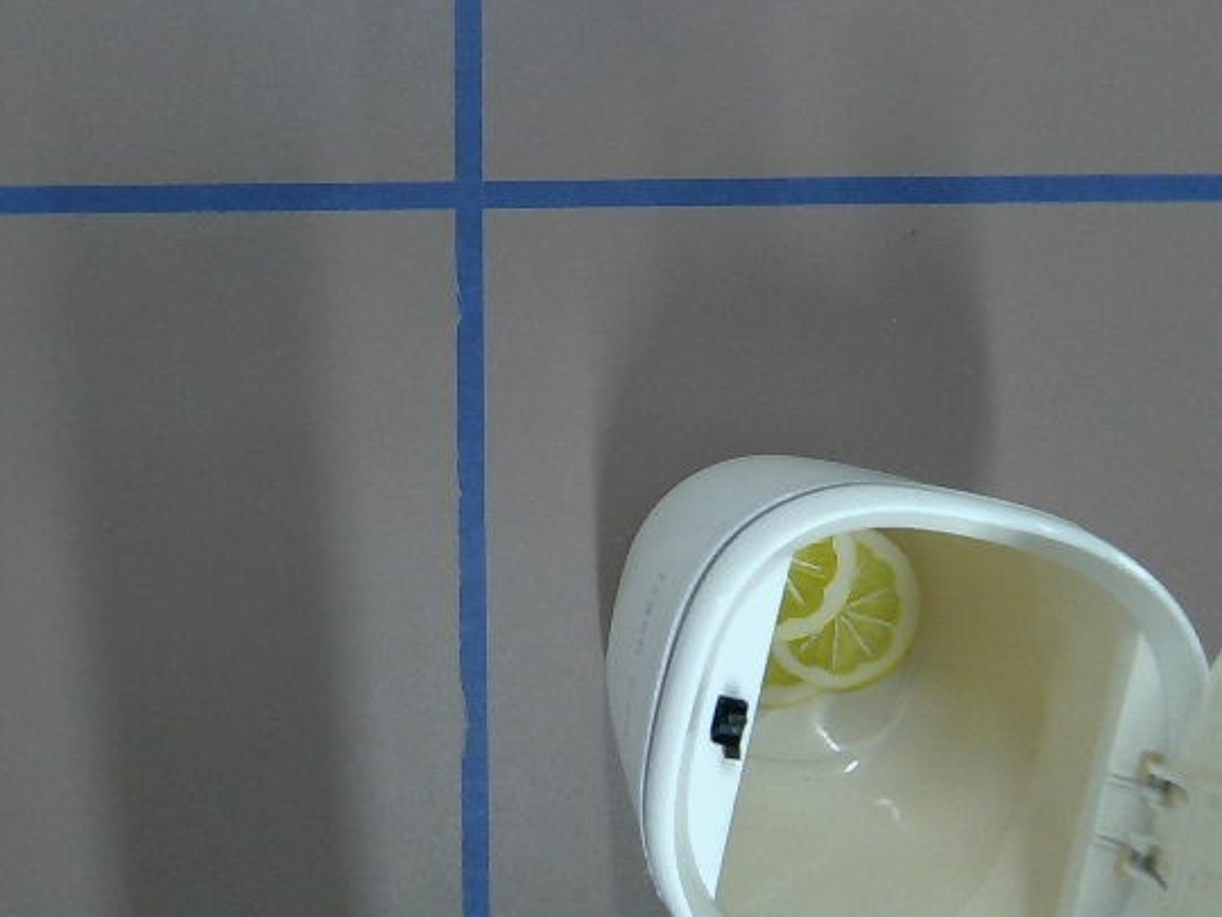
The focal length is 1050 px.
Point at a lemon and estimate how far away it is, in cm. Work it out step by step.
Location: (867, 635)
Endpoints: (817, 684), (897, 549)
Size in the image = sqrt((897 - 817)^2 + (684 - 549)^2) = 157 px
Real size ≈ 5.6 cm
Distance = focal length * real size / size in the image = 1050 * 5.6 / 157 = 37.5 cm
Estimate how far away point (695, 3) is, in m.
0.383
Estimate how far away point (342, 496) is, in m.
0.386
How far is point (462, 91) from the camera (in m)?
0.382
